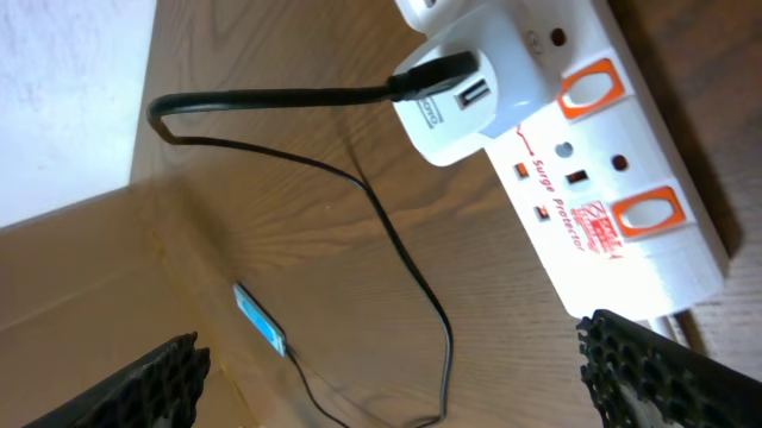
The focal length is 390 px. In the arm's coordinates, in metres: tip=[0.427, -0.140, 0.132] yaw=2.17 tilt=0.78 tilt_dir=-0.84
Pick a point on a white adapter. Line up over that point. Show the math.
White adapter: pixel (454, 120)
Going straight down, the gripper lands at: (567, 197)
Gap right in the picture ≈ -0.039 m
Gap up in the picture ≈ 0.033 m
Picture right, in the arm's axes = (cos(yaw), sin(yaw)) = (cos(2.17), sin(2.17)) = (-0.564, 0.826)
Picture up, in the arm's axes = (-sin(yaw), cos(yaw)) = (-0.826, -0.564)
Move = gap right × picture right + gap up × picture up = -0.039 × (-0.564, 0.826) + 0.033 × (-0.826, -0.564) = (-0.005, -0.051) m
Goal = tip + move = (0.427, -0.140) + (-0.005, -0.051) = (0.422, -0.191) m
Length of the move = √((-0.005)² + (-0.051)²) = 0.051 m
Lined up before the move (within 0.02 m)? 0.051 ≥ 0.02, so no
